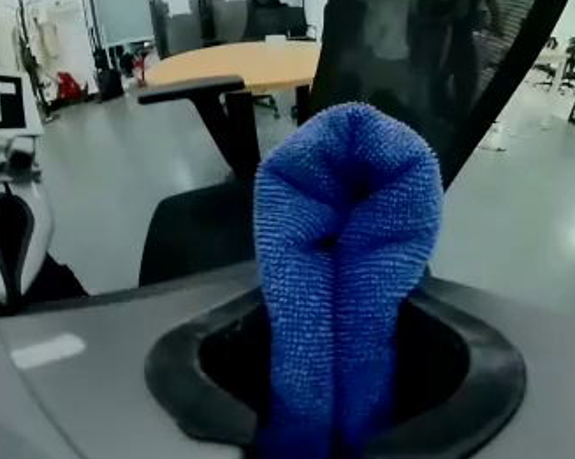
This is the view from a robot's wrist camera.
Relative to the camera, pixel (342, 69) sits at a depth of 40.3 cm.
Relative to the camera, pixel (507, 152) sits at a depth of 154.9 cm.
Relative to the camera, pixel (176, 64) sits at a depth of 101.8 cm.
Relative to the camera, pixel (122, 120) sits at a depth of 254.3 cm.
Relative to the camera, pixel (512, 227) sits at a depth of 112.7 cm.
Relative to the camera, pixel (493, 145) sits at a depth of 162.3 cm.
